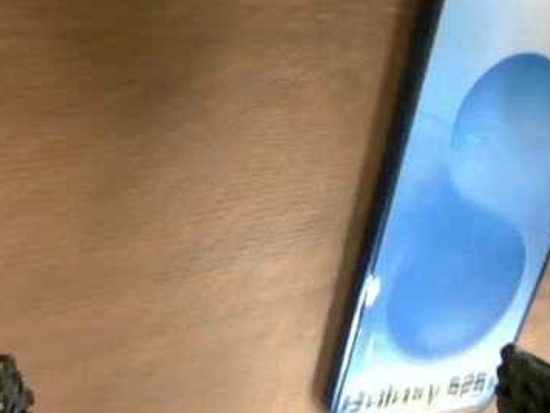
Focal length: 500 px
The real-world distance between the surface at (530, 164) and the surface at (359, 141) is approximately 58 millimeters.
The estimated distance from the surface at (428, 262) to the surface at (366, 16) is 74 millimeters.
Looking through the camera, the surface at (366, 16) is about 123 millimeters away.
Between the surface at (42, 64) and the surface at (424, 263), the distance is 115 millimeters.
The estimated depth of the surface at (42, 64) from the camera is 99 millimeters.
